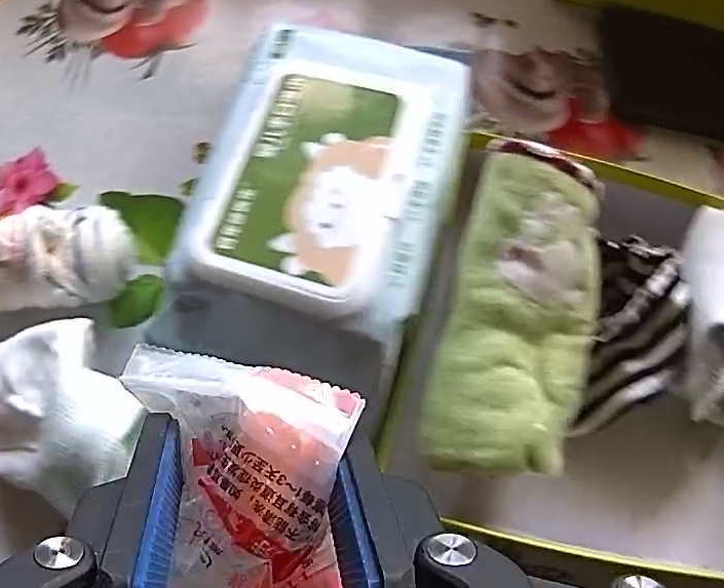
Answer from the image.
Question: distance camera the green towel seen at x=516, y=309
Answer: Close to 20.6 cm.

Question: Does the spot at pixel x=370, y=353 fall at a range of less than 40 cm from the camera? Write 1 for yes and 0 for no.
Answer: 1

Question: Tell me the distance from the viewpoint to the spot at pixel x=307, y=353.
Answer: Close to 20.9 cm.

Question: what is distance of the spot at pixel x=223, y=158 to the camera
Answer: It's 21.9 cm away.

